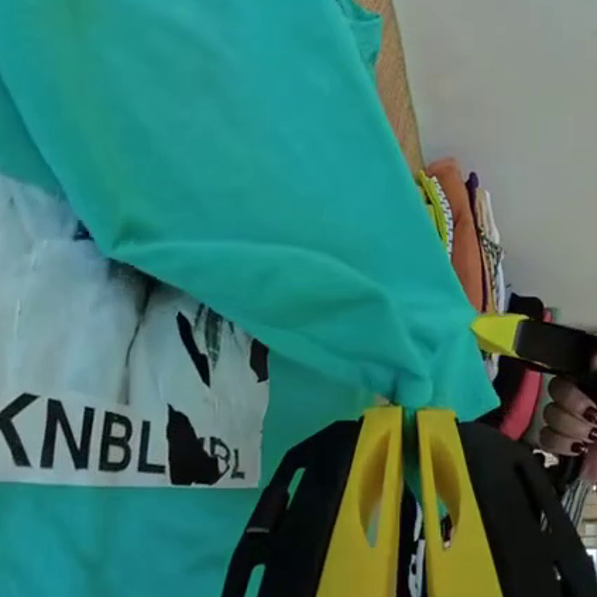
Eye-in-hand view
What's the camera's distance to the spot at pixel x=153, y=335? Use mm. I'd say 157 mm.
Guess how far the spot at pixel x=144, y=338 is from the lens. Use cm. I'd say 15.3 cm.
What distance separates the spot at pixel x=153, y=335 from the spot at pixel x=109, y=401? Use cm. About 3.3 cm.
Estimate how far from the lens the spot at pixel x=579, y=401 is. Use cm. Close to 22.9 cm.
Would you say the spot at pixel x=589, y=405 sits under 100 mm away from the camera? No.
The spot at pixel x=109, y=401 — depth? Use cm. I'd estimate 13.2 cm.
